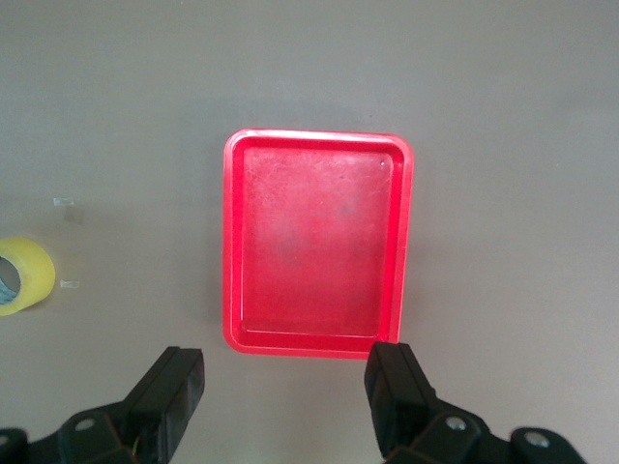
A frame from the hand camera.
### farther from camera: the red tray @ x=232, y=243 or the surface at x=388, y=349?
the red tray @ x=232, y=243

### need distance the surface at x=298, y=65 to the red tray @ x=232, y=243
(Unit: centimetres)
about 27.2 cm

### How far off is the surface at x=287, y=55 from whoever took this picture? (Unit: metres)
about 0.529 m

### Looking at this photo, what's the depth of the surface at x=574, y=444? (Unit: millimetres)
about 608 mm

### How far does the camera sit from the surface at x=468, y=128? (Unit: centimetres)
about 53.7 cm

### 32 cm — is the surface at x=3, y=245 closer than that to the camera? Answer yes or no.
no

